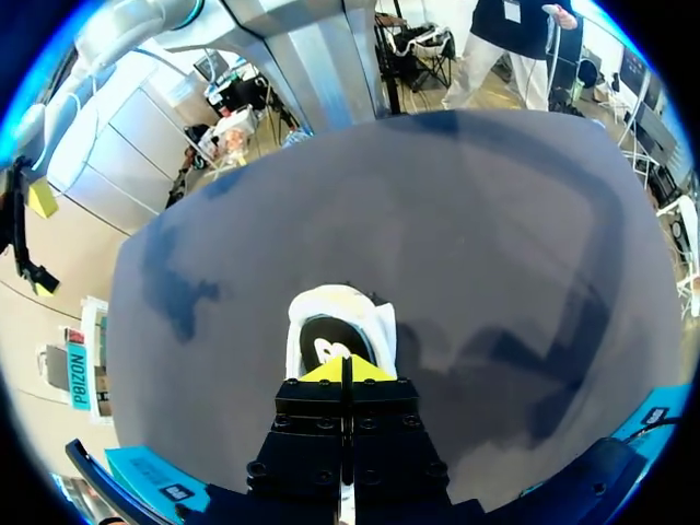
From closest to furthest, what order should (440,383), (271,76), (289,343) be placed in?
(289,343), (440,383), (271,76)

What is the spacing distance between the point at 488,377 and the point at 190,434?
470mm

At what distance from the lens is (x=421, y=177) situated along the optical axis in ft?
0.993

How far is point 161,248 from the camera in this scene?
426 millimetres

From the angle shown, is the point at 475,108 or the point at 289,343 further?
the point at 475,108

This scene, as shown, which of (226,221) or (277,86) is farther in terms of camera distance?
(277,86)

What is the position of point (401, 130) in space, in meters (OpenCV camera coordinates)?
(0.094, -0.240, 0.346)

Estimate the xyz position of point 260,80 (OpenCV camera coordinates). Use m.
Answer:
(-0.808, -1.736, 1.497)

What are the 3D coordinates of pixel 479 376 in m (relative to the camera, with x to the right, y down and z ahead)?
(0.143, 0.118, 0.202)

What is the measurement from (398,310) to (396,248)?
7.5cm

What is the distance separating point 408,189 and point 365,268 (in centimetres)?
12.8

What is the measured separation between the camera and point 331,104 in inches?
22.30

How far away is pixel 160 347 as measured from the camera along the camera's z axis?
33.2 centimetres

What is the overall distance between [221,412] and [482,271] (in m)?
0.409

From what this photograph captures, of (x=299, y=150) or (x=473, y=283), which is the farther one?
(x=299, y=150)

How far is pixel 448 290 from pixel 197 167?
2.669 meters

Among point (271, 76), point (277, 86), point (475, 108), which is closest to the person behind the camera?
point (475, 108)

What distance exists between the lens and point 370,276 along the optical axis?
0.274 metres

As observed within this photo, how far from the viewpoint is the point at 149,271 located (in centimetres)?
41.7

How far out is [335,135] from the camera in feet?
1.254

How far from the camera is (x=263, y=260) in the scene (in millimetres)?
323

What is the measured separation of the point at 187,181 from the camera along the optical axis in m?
1.977

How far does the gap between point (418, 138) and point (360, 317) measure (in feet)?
1.064
